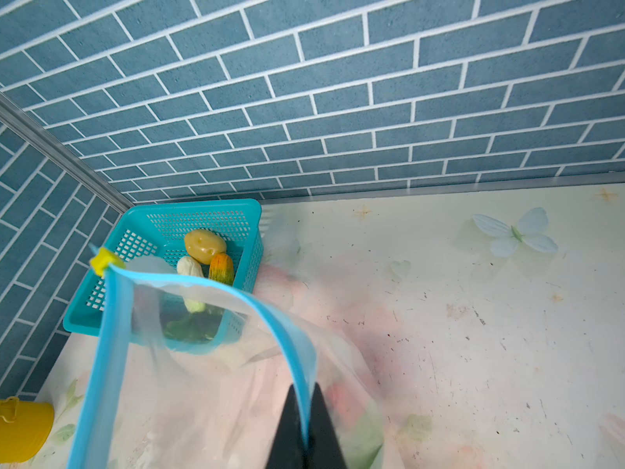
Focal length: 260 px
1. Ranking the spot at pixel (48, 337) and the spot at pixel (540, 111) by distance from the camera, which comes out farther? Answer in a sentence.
Of the spot at pixel (48, 337) and the spot at pixel (540, 111), the more remote from the camera is the spot at pixel (48, 337).
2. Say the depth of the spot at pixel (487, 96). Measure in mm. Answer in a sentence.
The distance between the lens and the spot at pixel (487, 96) is 407 mm.
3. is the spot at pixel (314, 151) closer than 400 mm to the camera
No.
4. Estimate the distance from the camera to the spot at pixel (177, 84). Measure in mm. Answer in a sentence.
The camera is separated from the spot at pixel (177, 84) by 452 mm.
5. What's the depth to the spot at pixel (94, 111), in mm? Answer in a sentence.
The camera sees the spot at pixel (94, 111) at a depth of 522 mm.
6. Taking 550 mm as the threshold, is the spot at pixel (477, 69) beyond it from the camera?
No.
